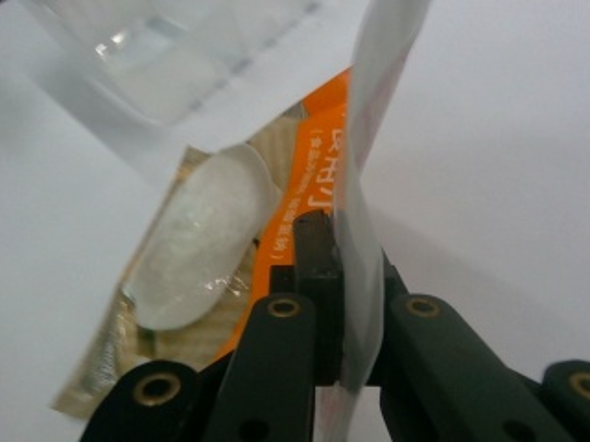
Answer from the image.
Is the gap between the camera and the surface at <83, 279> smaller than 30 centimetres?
Yes

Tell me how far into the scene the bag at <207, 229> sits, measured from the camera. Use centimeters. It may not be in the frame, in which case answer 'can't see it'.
The bag at <207, 229> sits about 20.6 centimetres away.

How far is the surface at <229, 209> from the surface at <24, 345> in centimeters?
I get 13.2 centimetres.

